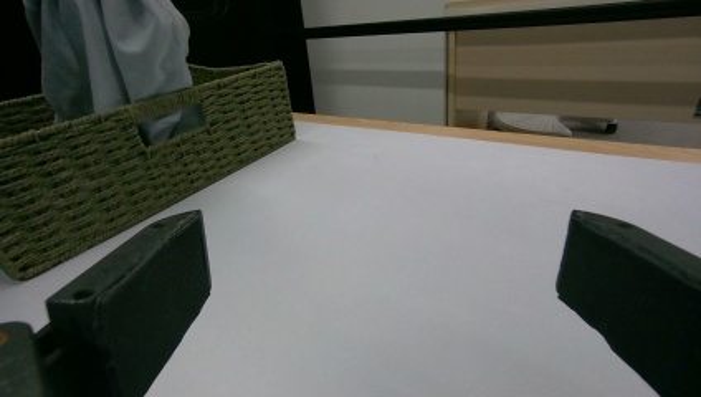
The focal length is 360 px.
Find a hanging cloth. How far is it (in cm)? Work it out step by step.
Position in the image: (106, 50)
Endpoints: (42, 61), (189, 28)
Size in pixels = sqrt((189 - 42)^2 + (61 - 28)^2) = 151 px
True size: about 15.6 cm
Depth = focal length * true size / size in pixels = 360 * 15.6 / 151 = 37.2 cm
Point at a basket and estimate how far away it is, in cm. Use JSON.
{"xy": [124, 174], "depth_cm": 37.3}
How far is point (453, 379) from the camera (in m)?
0.196
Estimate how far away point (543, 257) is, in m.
0.272
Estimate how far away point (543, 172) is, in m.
0.384
